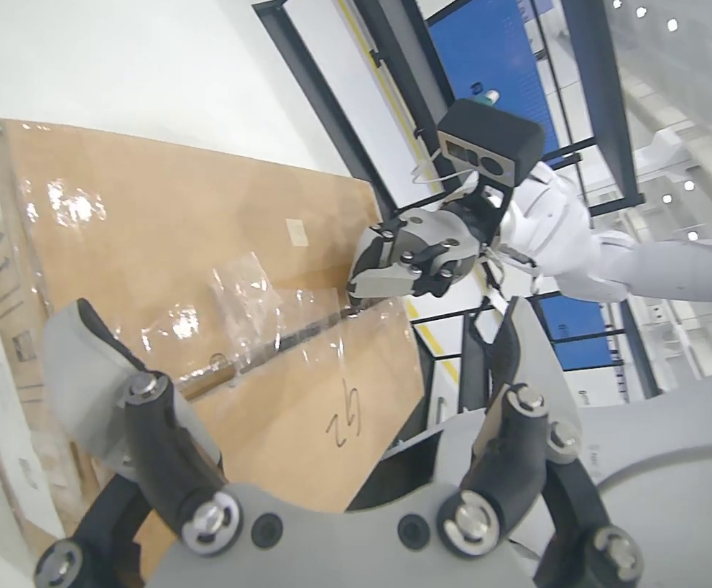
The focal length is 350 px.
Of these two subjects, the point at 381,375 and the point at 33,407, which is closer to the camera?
the point at 33,407

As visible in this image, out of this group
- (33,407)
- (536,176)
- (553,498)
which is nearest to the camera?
(553,498)

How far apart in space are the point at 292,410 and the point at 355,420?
0.237 feet

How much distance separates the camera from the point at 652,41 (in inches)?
161.22

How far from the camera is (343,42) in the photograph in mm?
2289

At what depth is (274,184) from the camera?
0.762 feet

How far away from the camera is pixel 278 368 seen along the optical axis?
193 mm

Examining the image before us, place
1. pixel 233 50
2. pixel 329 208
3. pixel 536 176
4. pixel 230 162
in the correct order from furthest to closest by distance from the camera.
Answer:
pixel 233 50, pixel 536 176, pixel 329 208, pixel 230 162

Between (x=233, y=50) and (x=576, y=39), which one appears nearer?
(x=233, y=50)

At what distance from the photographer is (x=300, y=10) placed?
1.920m

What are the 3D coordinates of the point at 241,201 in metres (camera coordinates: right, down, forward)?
(-0.069, -0.055, 0.201)

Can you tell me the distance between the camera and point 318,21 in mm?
2068

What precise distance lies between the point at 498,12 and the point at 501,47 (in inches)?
8.87

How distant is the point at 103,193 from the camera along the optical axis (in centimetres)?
13.4

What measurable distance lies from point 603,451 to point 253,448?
1.389 ft

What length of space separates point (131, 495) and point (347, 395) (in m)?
0.182

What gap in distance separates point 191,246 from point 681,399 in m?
0.514

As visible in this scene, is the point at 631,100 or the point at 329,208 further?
the point at 631,100

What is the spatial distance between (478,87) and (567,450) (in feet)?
10.425

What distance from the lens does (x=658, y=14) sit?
387.5 centimetres

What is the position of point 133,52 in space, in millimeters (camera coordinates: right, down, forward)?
(-236, -257, 337)

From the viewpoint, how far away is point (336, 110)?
1118mm

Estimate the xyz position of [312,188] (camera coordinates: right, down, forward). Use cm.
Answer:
(-3.5, -8.4, 27.3)
